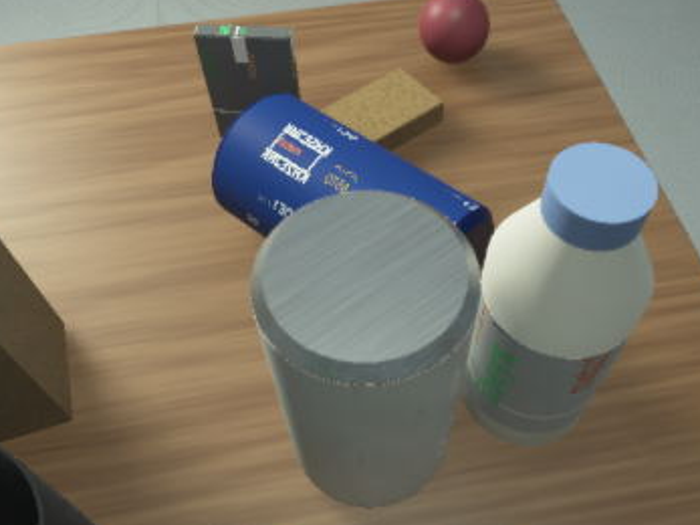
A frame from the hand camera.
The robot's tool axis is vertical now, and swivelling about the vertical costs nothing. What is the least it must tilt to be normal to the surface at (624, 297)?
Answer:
Around 62°
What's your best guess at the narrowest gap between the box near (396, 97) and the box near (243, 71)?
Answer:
Around 0.7 cm
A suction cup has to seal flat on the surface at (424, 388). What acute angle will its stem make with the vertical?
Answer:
Around 90°
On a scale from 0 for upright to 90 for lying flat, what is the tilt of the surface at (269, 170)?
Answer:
Around 52°
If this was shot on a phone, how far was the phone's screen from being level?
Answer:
Around 35°
